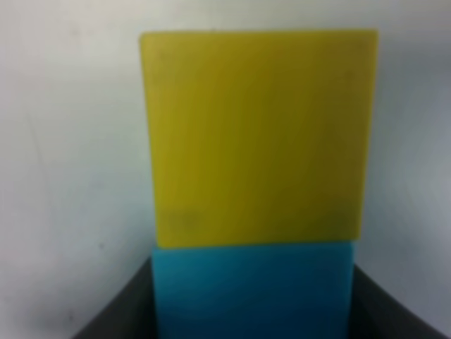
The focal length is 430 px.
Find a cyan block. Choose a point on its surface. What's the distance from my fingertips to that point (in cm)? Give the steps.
Where the fingertips would meet: pixel (235, 277), depth ≈ 12.0 cm
Cyan block: pixel (253, 291), depth ≈ 9.7 cm
Ahead = object depth - fingertip depth = 9.7 - 12.0 = -2.3 cm
Right of the fingertips ≈ 0.3 cm
Down from the fingertips ≈ -0.3 cm
Distance = √(ahead² + right² + down²) = √((-2.3)² + 0.3² + (-0.3)²) = 2.3 cm
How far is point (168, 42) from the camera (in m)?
0.081
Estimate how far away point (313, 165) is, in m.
0.091
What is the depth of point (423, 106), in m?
0.120
